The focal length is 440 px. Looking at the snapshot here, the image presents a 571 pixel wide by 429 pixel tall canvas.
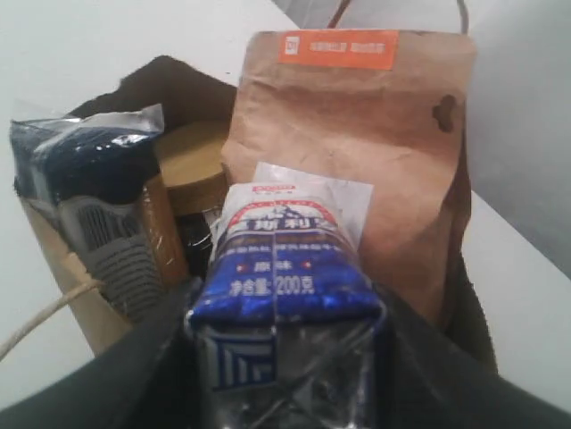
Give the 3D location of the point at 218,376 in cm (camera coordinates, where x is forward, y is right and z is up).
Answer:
(9.0, -1.3, -3.7)

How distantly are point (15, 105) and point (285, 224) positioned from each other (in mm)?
418

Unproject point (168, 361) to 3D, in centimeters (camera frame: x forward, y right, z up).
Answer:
(8.4, -2.2, -3.1)

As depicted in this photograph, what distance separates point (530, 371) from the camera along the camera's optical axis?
508 mm

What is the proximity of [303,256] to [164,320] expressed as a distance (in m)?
0.033

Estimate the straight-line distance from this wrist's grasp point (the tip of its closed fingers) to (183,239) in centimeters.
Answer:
14.0

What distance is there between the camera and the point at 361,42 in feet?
0.647

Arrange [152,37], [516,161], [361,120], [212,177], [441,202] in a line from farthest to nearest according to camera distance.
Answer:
[516,161] > [152,37] > [212,177] > [361,120] > [441,202]

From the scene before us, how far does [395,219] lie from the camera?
189 mm

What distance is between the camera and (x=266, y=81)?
23.3 centimetres

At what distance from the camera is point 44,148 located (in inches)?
6.89

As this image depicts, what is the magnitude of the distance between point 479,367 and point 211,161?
8.47 inches

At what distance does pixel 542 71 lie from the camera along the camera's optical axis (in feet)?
1.717

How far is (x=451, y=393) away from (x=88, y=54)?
50.6 centimetres

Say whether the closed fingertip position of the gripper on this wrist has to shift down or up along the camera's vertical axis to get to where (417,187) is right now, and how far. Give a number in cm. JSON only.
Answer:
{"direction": "up", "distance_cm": 3.5}

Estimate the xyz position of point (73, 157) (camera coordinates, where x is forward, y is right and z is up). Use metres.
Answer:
(0.175, -0.083, 0.015)

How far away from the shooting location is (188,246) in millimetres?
248

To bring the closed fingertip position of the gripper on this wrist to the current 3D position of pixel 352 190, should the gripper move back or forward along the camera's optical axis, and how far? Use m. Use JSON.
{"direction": "forward", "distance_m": 0.083}

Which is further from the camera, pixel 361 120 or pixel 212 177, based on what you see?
pixel 212 177

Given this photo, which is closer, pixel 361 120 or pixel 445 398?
pixel 445 398

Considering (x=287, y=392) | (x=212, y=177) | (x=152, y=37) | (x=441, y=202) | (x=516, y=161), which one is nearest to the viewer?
(x=287, y=392)

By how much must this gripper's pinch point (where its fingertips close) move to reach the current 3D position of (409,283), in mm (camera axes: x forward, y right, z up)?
(73, 55, -7)

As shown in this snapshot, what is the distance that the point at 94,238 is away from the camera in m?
0.193

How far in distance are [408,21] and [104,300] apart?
1.821 ft

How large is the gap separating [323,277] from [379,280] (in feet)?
0.359

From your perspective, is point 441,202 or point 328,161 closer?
point 441,202

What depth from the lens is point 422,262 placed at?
189 millimetres
